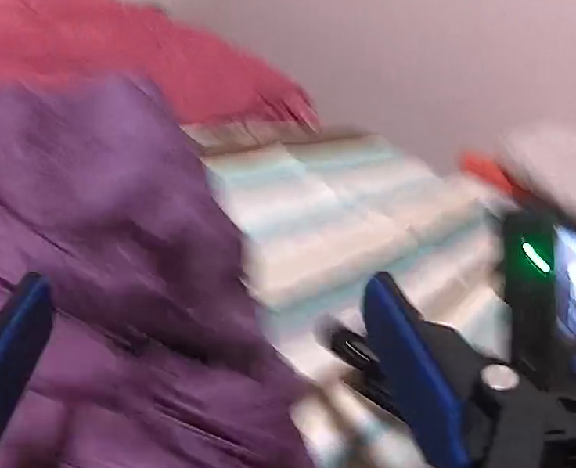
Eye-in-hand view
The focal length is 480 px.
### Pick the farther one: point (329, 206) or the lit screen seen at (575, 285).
point (329, 206)

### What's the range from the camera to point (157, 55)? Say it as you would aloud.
nine hundred eighty-five millimetres

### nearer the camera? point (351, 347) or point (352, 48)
point (351, 347)

